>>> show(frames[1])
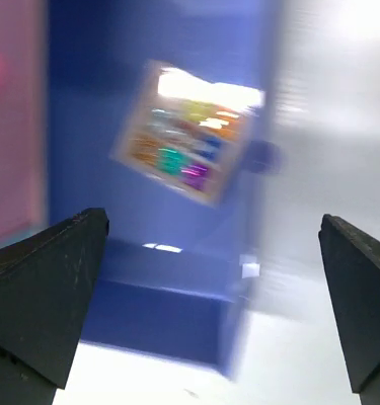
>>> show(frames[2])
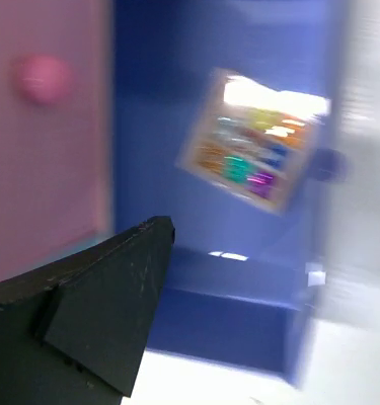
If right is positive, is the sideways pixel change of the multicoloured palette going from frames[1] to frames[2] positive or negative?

positive

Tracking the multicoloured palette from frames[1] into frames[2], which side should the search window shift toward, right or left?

right

